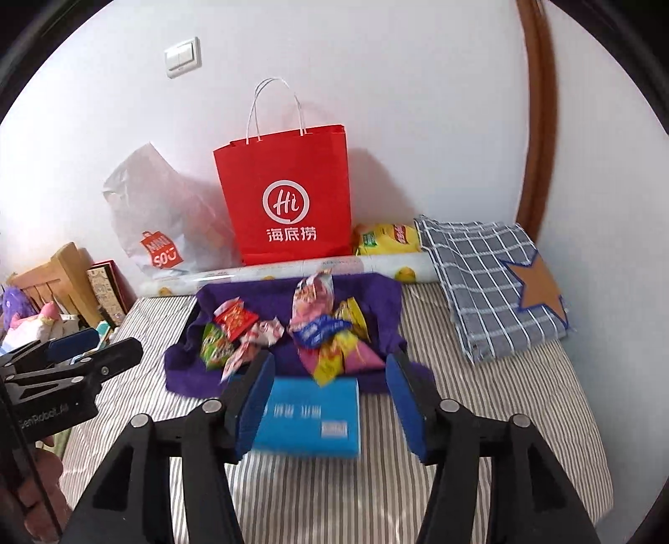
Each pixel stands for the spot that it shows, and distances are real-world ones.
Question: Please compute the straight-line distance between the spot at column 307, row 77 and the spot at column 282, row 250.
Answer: About 14.3 inches.

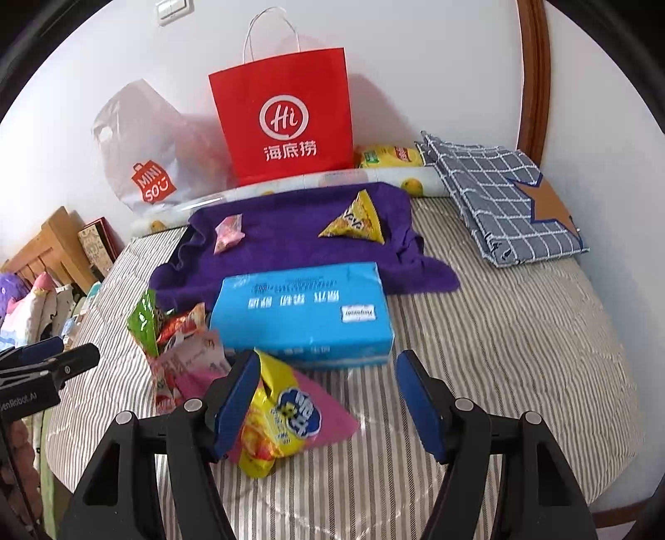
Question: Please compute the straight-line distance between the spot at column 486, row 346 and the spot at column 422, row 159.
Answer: About 15.9 inches.

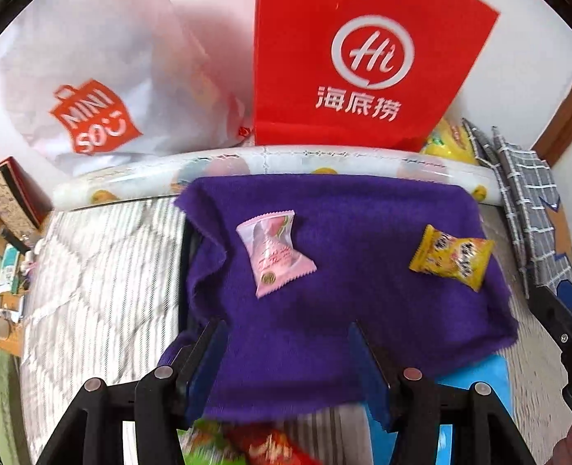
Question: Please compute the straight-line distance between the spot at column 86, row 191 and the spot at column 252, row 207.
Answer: About 7.8 inches.

